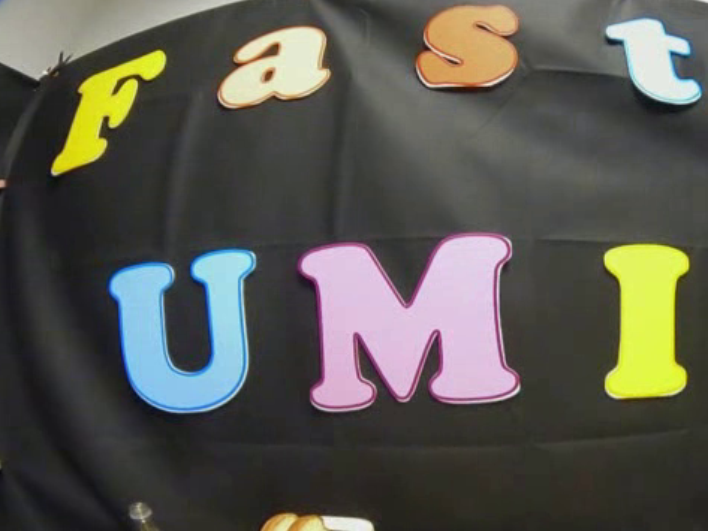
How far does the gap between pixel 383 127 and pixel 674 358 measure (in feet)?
2.304

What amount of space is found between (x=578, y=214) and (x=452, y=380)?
38.9 centimetres

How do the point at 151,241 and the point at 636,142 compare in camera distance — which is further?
the point at 151,241

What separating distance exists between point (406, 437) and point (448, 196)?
1.511ft

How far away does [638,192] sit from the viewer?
2.479 ft

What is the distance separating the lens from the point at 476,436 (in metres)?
0.724

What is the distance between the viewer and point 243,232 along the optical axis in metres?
0.856

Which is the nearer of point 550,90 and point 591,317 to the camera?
point 591,317

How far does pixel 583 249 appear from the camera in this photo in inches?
29.57

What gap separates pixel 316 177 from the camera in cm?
85.4

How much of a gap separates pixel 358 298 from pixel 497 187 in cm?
31.4

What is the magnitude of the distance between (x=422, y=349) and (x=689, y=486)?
1.895 feet

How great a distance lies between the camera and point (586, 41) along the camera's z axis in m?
0.846

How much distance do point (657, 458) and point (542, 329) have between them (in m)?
0.345

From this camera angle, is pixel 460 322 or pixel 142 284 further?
pixel 142 284

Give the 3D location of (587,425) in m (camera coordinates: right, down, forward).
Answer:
(0.380, 0.302, 0.690)

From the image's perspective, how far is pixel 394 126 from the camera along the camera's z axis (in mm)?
845

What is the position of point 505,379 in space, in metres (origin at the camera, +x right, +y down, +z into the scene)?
(0.242, 0.209, 0.733)

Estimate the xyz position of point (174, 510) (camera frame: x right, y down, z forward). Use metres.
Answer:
(-0.412, 0.492, 0.799)

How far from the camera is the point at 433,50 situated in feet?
2.879

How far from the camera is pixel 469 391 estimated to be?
740mm
